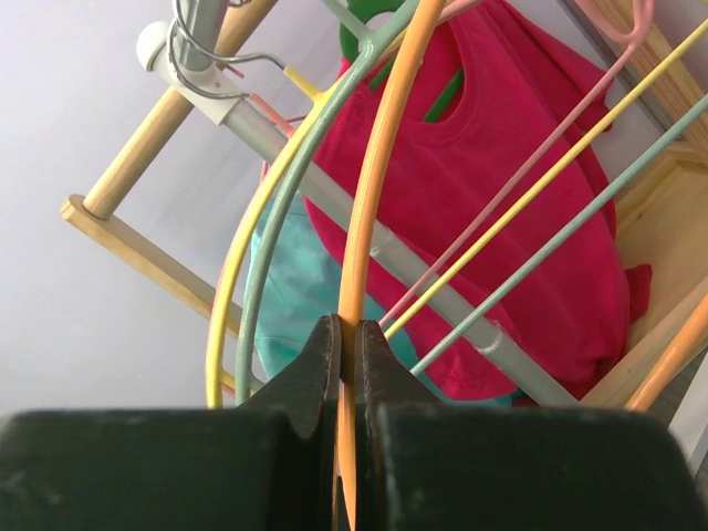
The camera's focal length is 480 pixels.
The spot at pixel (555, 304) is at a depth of 0.504 m.
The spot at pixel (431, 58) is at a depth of 0.499 m.
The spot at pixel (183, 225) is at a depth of 0.616 m.
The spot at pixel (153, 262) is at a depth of 0.489 m.
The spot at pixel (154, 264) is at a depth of 0.488 m.
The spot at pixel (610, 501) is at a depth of 0.030 m.
